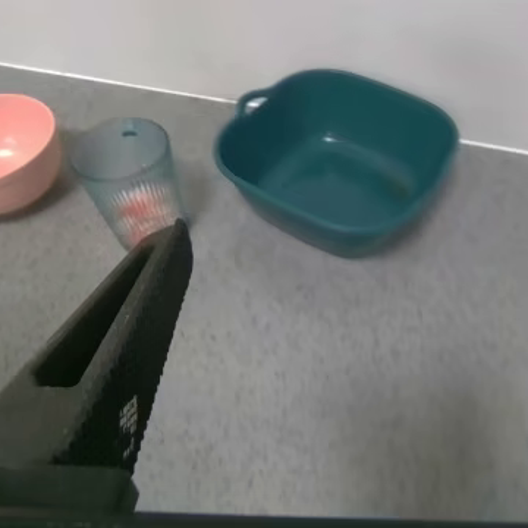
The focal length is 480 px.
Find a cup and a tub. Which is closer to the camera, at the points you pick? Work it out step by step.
Cup: pixel (126, 179), depth ≈ 39.1 cm
Tub: pixel (336, 159), depth ≈ 55.8 cm
Compare the depths: 39.1 < 55.8
Closer to the camera: cup
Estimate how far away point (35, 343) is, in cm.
41.4
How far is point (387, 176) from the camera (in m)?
0.54
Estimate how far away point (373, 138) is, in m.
0.55
